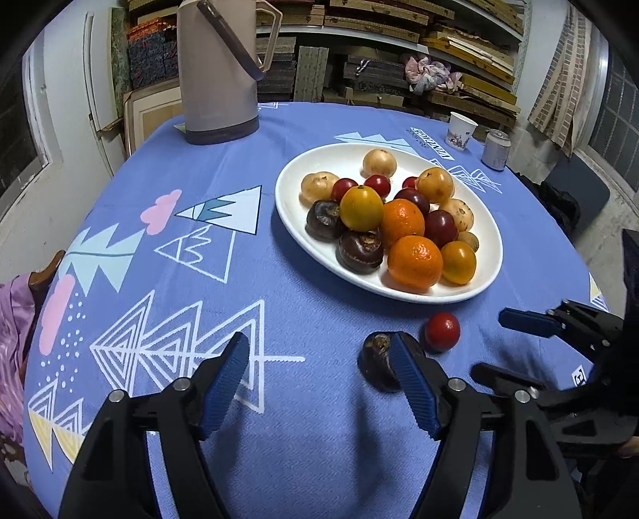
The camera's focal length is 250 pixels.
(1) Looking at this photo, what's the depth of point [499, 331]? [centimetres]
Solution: approximately 18.8 cm
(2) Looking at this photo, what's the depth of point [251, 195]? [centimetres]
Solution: approximately 27.9 cm
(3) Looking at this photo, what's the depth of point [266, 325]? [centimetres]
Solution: approximately 18.0 cm
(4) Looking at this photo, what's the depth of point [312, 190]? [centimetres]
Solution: approximately 23.6 cm
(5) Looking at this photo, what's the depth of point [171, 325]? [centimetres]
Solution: approximately 16.9 cm
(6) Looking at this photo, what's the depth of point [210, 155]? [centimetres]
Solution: approximately 35.1 cm
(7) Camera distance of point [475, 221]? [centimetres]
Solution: approximately 25.9 cm
